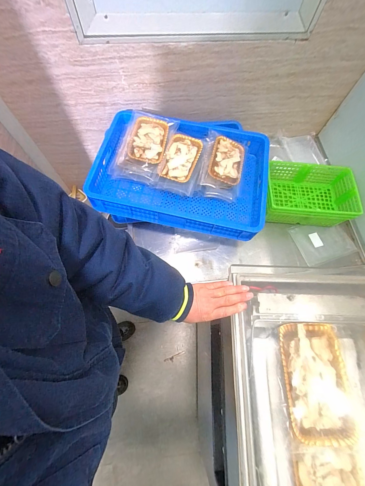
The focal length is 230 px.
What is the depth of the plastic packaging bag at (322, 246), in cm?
92.1
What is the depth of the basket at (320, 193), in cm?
90.8
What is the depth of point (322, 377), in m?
0.410
